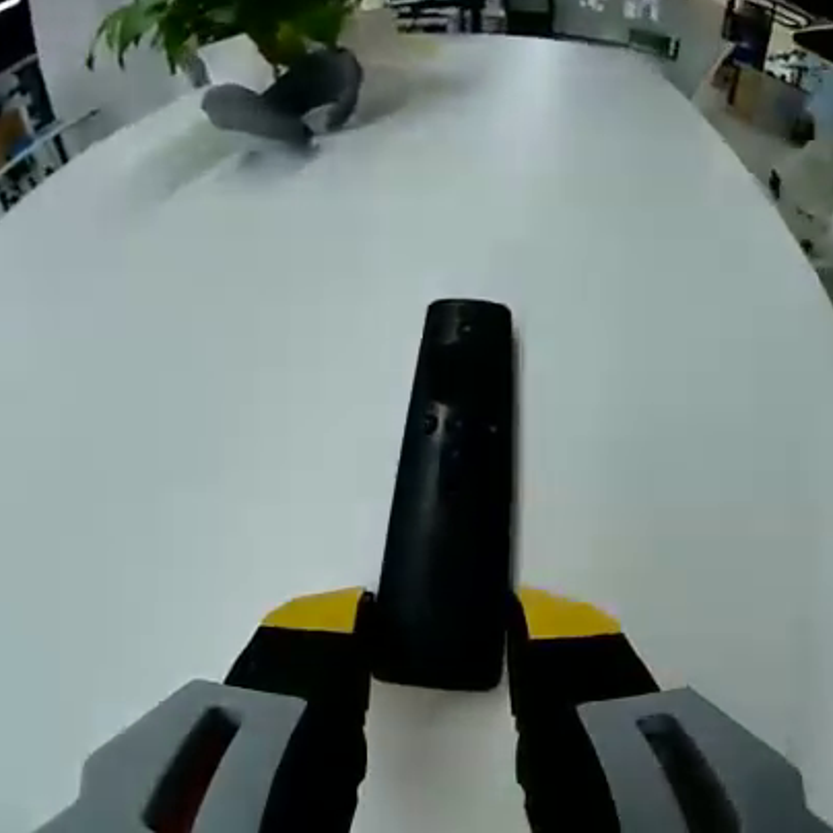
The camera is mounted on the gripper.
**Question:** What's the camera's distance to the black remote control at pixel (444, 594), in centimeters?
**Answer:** 10.3 cm

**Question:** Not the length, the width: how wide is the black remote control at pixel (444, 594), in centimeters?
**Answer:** 3.5 cm

